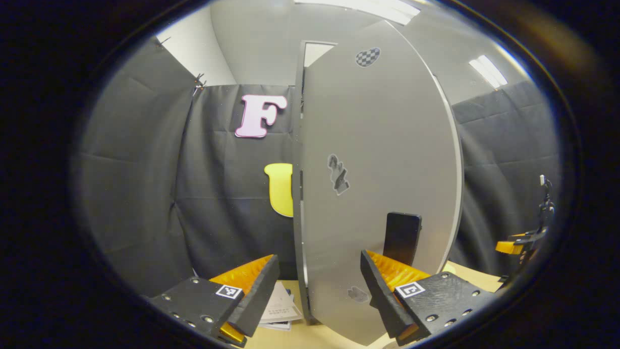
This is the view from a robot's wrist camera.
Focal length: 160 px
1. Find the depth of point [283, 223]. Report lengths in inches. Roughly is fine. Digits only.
29
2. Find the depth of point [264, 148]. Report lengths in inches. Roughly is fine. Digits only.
30
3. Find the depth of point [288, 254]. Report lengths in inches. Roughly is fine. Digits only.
29
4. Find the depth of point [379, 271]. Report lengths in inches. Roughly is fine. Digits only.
4
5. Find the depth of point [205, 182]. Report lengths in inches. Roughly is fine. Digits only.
26
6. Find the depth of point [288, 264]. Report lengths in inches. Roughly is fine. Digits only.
28
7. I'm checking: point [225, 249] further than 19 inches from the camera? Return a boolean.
true
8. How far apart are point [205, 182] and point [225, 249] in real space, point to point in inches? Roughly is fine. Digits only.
16
